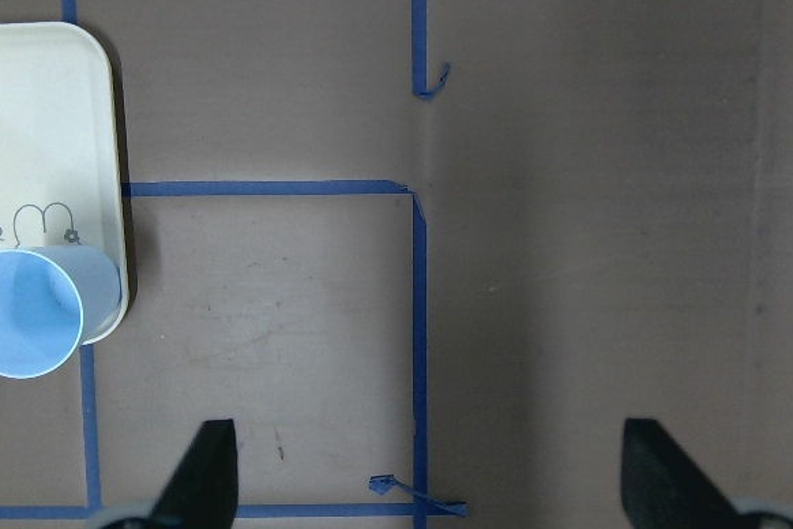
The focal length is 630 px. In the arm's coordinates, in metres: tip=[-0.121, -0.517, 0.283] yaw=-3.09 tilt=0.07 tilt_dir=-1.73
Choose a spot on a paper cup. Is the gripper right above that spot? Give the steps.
Paper cup: pixel (26, 304)
Where the gripper would land: (401, 266)
Offset right in the image ≈ -0.253 m
Offset up in the image ≈ -0.016 m
Image right, in the arm's axes = (cos(yaw), sin(yaw)) = (cos(-3.09), sin(-3.09)) = (-0.999, -0.052)
Image up, in the arm's axes = (-sin(yaw), cos(yaw)) = (0.052, -0.999)
Move = offset right × image right + offset up × image up = -0.253 × (-0.999, -0.052) + (-0.016) × (0.052, -0.999) = (0.252, 0.029) m
New position = tip + move = (-0.121, -0.517) + (0.252, 0.029) = (0.131, -0.488) m
Distance to move = √(0.252² + 0.029²) = 0.254 m
Lined up (within 0.02 m)? 0.254 ≥ 0.02, so no
